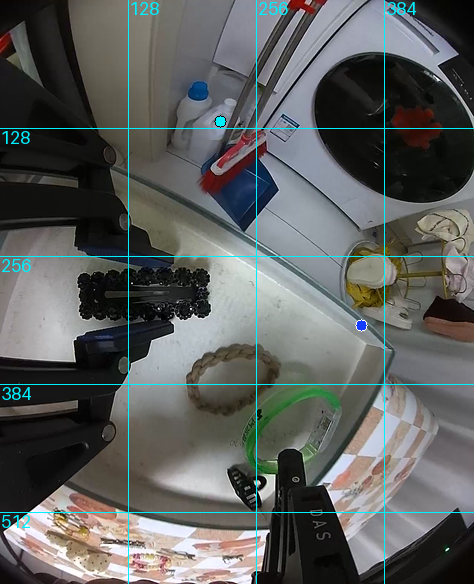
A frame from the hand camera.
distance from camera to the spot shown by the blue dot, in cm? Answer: 14.0
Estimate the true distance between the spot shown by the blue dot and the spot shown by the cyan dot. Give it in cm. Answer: 65.2
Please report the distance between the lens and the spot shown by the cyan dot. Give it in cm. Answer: 51.3
